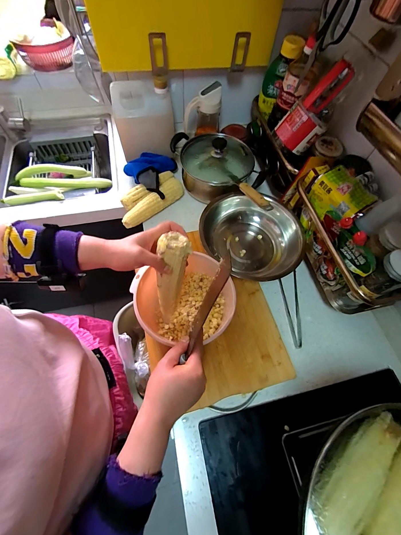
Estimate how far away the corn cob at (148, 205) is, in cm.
63.3
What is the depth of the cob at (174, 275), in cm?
42.1
